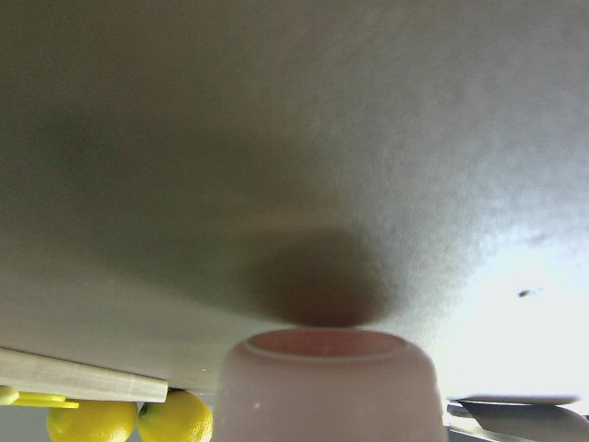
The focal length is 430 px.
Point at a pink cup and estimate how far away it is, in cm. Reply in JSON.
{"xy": [299, 384], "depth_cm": 9.4}
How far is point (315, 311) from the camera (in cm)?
12.5
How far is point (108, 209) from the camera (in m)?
0.069
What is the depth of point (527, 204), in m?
0.062
